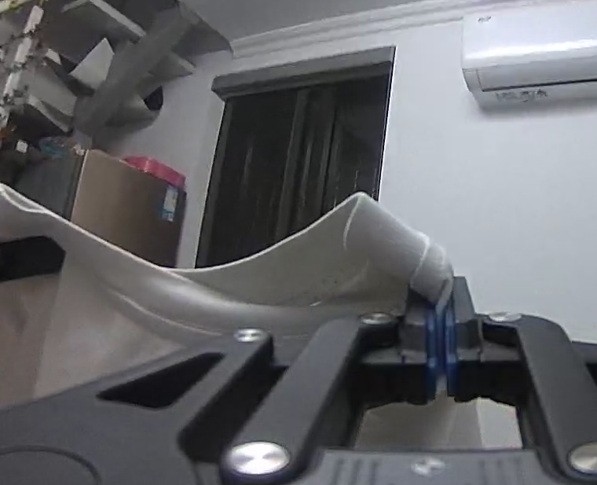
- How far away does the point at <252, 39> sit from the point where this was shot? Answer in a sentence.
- The depth of the point at <252, 39> is 2.65 m.
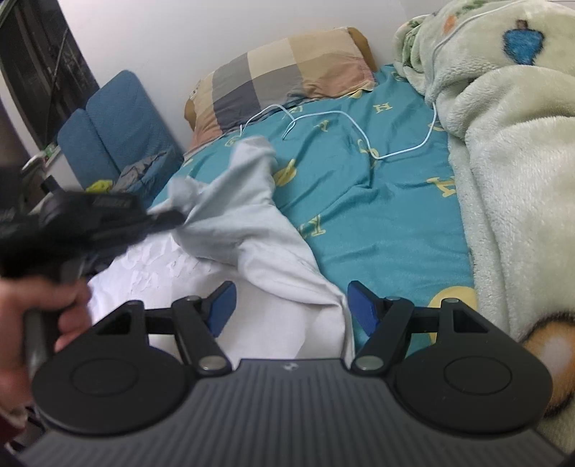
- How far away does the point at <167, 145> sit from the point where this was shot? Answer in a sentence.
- The depth of the point at <167, 145> is 1.25 m.
